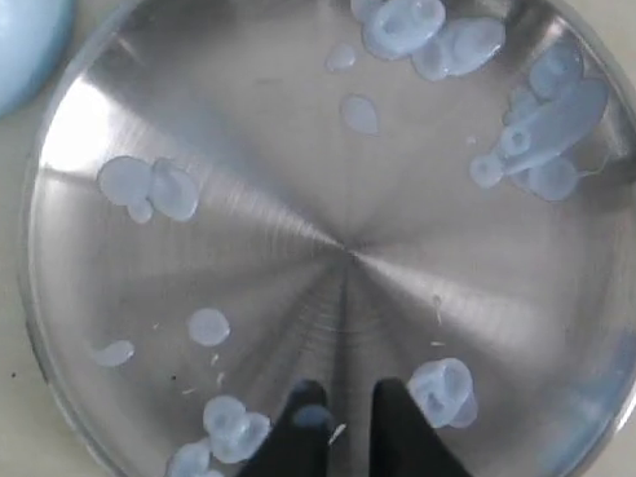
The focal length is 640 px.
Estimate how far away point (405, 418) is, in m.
0.10
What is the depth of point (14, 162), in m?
0.21
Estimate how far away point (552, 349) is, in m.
0.21
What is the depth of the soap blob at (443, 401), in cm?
21.3
